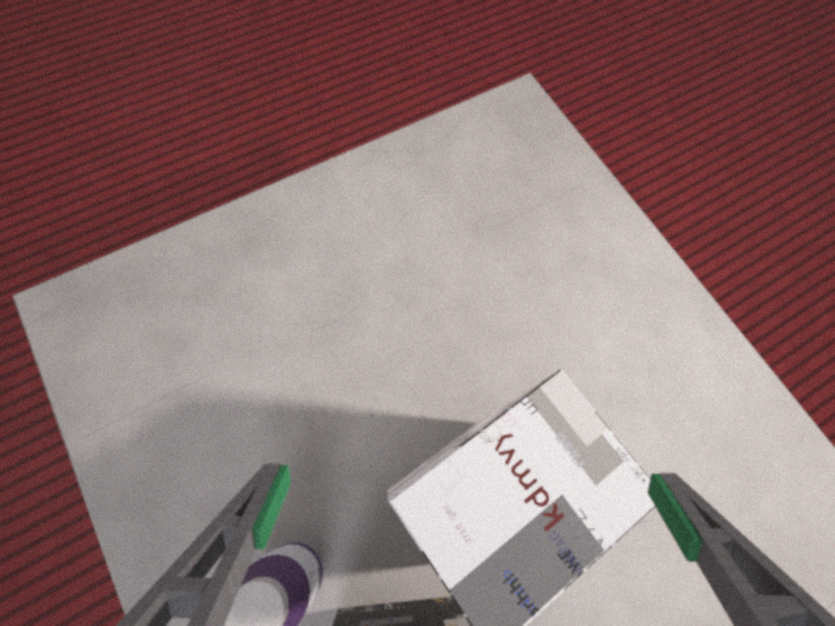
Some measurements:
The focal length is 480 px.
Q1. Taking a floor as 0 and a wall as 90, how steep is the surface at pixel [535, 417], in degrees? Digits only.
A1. 0

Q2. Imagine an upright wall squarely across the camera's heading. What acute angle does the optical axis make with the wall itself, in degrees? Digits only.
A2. 20

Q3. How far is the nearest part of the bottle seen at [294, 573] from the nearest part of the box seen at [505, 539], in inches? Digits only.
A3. 2.6

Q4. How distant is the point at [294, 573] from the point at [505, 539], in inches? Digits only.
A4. 6.3

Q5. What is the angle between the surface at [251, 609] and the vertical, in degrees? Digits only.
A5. 90

